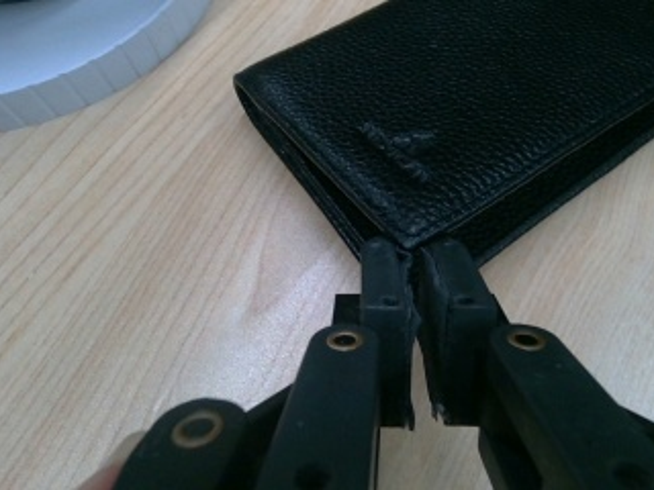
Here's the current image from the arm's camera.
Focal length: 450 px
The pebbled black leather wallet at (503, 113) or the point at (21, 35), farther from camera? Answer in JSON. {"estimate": "point at (21, 35)"}
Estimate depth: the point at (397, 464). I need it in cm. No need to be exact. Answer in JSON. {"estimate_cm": 12}
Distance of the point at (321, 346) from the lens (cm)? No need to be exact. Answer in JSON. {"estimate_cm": 7}
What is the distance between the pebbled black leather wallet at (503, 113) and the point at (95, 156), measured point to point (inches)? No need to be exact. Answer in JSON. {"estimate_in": 5}
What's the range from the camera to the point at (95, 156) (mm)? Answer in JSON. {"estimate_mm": 156}
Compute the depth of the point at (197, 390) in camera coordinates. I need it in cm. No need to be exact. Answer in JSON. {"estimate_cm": 13}
